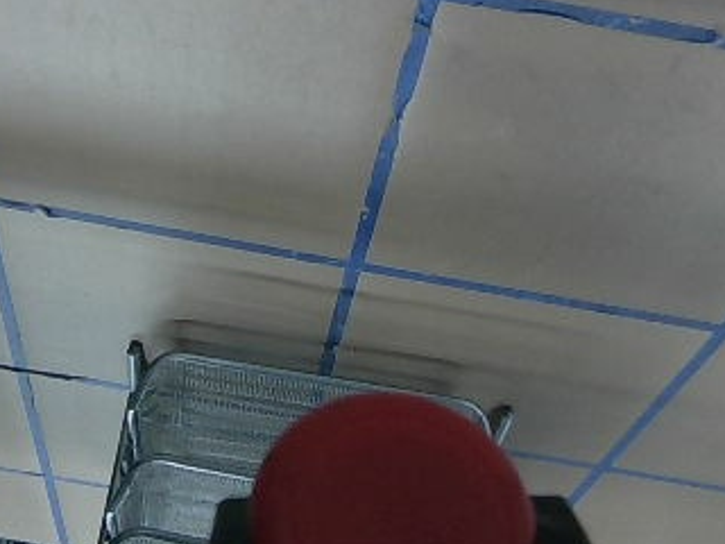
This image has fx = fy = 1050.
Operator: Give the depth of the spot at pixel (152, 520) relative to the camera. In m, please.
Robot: 0.734 m
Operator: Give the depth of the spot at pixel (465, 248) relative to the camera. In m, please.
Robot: 0.635 m
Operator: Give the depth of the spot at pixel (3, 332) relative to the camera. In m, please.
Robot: 0.798 m
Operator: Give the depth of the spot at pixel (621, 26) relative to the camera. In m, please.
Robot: 0.473 m
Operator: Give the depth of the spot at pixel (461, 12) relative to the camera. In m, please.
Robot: 0.476 m
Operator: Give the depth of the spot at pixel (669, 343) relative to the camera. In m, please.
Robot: 0.700 m
